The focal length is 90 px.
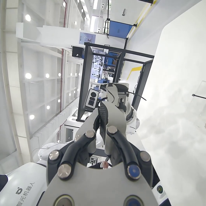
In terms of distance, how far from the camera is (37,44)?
293.3 cm

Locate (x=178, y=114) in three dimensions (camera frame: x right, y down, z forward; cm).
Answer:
(24.6, 3.7, 30.0)

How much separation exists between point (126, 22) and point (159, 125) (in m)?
4.202

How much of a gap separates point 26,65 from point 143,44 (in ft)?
11.452

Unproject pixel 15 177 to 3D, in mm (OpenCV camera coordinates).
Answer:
(-321, 275, 317)

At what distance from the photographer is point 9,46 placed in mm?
2106

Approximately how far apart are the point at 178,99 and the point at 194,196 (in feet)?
0.867

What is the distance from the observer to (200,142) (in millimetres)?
213

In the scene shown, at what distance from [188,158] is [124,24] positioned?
4.413 meters

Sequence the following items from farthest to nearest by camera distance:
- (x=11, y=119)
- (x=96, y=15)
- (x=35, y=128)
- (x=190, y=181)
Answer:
(x=96, y=15), (x=35, y=128), (x=11, y=119), (x=190, y=181)

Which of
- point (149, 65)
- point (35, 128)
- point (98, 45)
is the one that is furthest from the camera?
point (35, 128)

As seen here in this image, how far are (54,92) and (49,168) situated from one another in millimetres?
4930

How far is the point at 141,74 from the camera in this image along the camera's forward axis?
3.865 ft

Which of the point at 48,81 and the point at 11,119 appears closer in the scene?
the point at 11,119

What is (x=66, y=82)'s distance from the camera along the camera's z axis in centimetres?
475.6

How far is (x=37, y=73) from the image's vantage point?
3.253 metres

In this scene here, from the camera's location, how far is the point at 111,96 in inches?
8.15

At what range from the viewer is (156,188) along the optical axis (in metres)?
0.562

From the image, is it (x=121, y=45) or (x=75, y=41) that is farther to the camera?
(x=121, y=45)

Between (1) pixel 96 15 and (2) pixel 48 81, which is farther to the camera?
(1) pixel 96 15

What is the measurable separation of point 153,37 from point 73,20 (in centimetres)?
399.5

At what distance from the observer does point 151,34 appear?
2.079 m

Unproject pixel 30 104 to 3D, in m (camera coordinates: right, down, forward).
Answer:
(-2.492, 0.064, 3.179)
